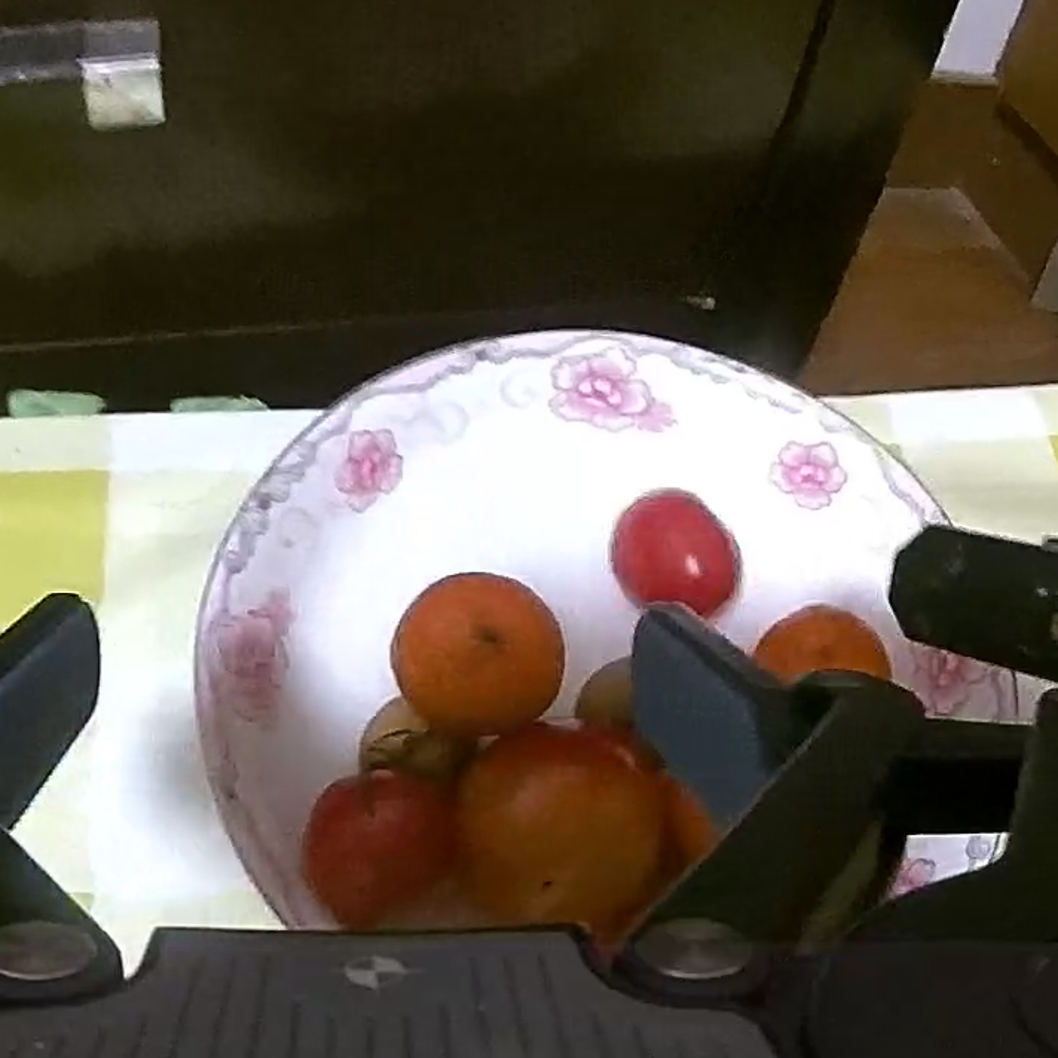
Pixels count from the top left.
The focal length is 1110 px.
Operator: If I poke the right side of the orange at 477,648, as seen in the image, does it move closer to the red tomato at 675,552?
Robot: no
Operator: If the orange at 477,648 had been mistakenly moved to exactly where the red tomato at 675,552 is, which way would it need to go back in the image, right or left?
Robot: left
